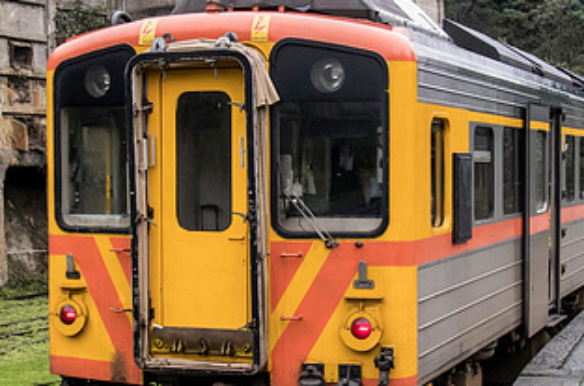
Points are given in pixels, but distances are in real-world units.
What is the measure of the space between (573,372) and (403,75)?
3.66 meters

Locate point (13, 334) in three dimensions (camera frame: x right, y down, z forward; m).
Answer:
(-3.81, 1.95, 14.68)

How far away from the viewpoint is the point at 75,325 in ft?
20.6

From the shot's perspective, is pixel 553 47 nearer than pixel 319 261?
No

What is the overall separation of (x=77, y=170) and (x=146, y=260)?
890 millimetres

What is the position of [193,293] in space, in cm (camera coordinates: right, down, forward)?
(-55, 57, 585)

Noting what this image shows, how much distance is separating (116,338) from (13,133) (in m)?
16.3

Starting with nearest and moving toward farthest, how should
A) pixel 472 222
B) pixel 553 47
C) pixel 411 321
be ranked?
1. pixel 411 321
2. pixel 472 222
3. pixel 553 47

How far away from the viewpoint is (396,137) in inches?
223

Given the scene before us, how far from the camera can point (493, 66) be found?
7600 mm

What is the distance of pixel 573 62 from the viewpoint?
56390mm

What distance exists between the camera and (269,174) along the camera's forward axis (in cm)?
574

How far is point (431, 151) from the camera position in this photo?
6.13 metres

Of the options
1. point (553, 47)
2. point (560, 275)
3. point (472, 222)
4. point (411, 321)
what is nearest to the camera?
point (411, 321)

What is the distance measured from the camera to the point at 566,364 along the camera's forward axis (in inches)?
330

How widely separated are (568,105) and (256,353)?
234 inches

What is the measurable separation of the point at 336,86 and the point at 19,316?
1226 cm

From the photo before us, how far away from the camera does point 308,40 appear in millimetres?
5734

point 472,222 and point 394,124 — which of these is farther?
point 472,222

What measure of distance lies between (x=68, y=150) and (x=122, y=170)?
0.46 metres

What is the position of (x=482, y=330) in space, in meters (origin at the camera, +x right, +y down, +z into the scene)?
(1.40, 1.02, 7.42)

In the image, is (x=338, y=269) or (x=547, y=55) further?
(x=547, y=55)

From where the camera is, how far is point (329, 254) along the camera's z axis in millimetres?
5722
